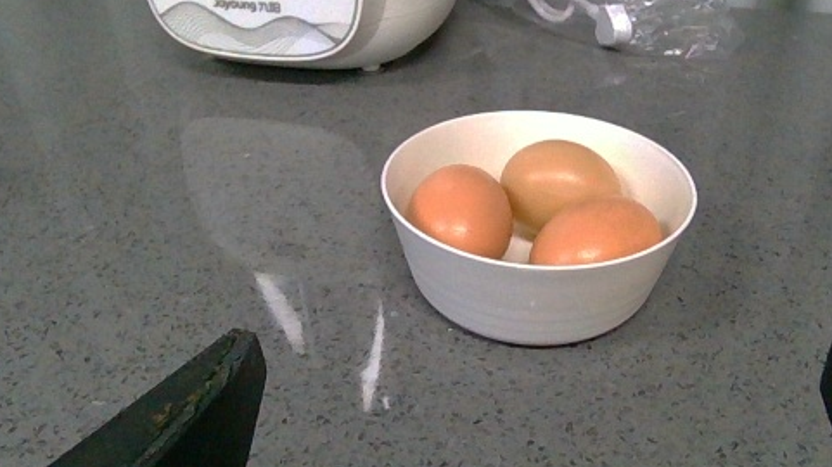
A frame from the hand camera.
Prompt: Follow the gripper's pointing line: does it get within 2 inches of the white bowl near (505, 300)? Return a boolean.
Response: False

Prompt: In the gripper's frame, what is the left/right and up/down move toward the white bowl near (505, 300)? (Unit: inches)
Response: 0.1 inches to the right and 2.9 inches down

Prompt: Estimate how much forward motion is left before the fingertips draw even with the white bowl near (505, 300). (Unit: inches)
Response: 4.1 inches

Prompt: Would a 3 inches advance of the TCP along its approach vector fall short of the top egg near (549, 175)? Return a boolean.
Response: True

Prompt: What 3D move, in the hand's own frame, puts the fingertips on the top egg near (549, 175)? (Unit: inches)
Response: 0.8 inches to the right, 2.5 inches down and 6.7 inches forward

